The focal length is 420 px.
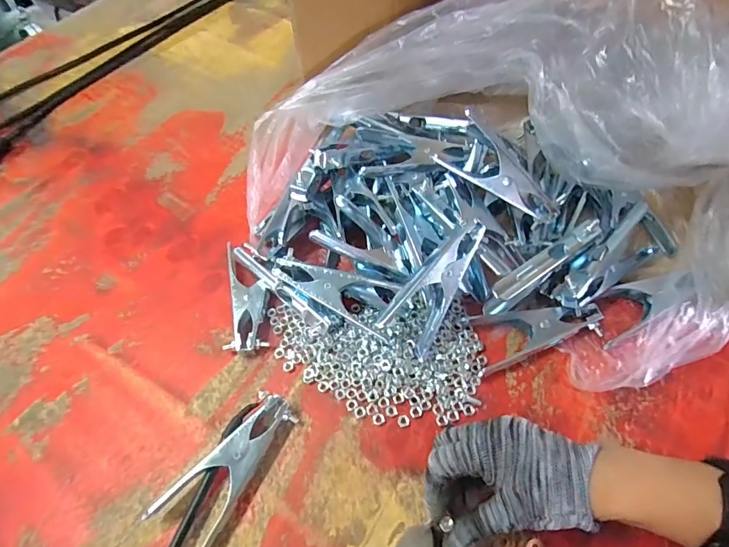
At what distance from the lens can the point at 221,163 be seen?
1.911ft

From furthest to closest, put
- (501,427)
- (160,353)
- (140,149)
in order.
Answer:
(140,149)
(160,353)
(501,427)

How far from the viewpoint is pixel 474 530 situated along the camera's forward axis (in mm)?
290

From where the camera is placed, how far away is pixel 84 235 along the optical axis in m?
0.529

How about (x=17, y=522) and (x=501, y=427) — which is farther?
(x=17, y=522)

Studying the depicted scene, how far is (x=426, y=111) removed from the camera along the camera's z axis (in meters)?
0.595

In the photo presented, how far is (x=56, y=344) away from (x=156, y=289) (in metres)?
0.115

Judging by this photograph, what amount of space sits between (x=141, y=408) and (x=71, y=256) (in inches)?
9.11

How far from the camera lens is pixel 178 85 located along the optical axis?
69.3 centimetres

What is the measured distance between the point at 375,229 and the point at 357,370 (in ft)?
0.475

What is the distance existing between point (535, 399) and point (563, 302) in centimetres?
9.9

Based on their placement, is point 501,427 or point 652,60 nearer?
point 501,427

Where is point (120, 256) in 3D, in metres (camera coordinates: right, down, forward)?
(-0.295, -0.021, 0.509)

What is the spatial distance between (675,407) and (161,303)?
0.526m

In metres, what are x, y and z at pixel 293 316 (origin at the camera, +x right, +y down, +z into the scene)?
(-0.076, 0.045, 0.446)

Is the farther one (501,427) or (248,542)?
(248,542)

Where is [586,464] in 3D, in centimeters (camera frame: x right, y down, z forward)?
(14.4, 12.4, 27.3)

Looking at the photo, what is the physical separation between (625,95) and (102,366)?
1.887 ft

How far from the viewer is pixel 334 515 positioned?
0.351 meters

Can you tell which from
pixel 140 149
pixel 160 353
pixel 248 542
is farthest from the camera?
pixel 140 149

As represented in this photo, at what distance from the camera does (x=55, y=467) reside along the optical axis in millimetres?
388

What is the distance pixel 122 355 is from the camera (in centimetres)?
44.2

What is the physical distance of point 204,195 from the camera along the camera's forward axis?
0.555m
